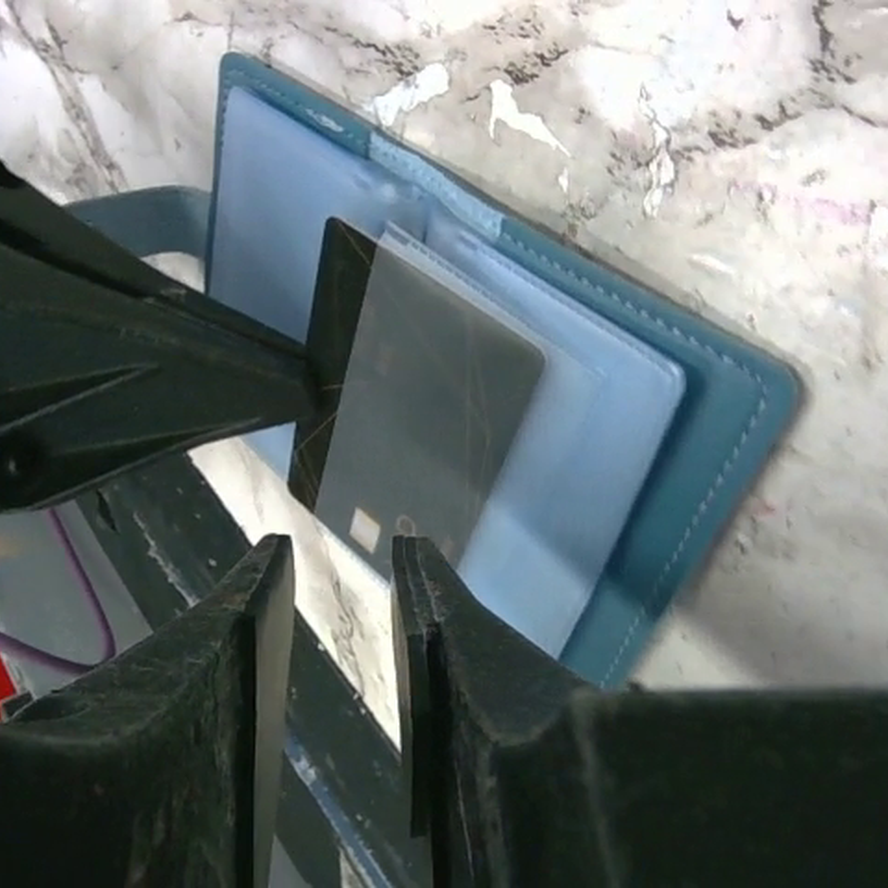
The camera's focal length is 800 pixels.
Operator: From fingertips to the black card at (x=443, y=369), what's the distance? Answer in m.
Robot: The gap from the gripper tips to the black card at (x=443, y=369) is around 0.041 metres.
